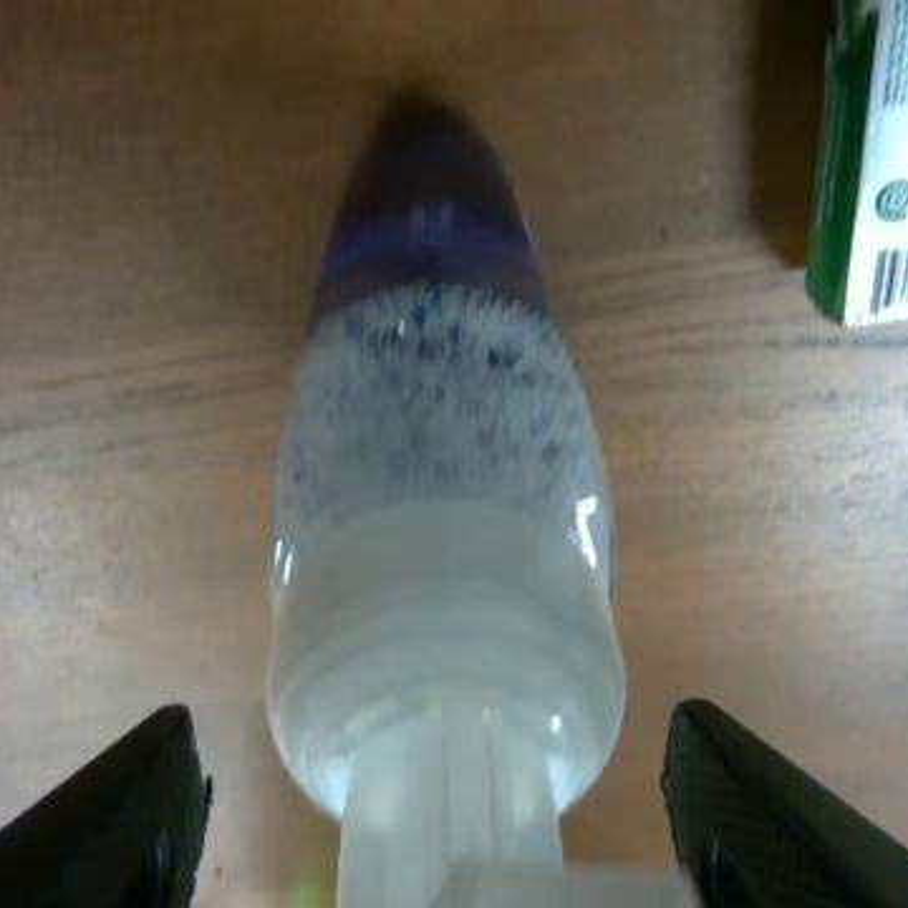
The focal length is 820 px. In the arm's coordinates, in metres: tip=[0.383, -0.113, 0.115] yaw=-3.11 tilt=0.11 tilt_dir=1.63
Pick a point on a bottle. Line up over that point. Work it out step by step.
Bottle: at (450, 677)
Going straight down, the gripper lands at: (440, 321)
Error right in the image ≈ 0.002 m
Error up in the image ≈ 0.018 m (measured parallel to the ground, though from here the point appears below the landing spot)
Image right, in the arm's axes = (cos(yaw), sin(yaw)) = (cos(-3.11), sin(-3.11)) = (-1.000, -0.032)
Image up, in the arm's axes = (-sin(yaw), cos(yaw)) = (0.032, -1.000)
Move = error right * image right + error up * image up = 0.002 * (-1.000, -0.032) + 0.018 * (0.032, -1.000) = (-0.001, -0.018) m
Target = tip + move = (0.383, -0.113) + (-0.001, -0.018) = (0.382, -0.131) m
Length of the move = sqrt((-0.001)^2 + (-0.018)^2) = 0.018 m
Lined up to begin with (within 0.02 m)? 0.018 < 0.02, so yes
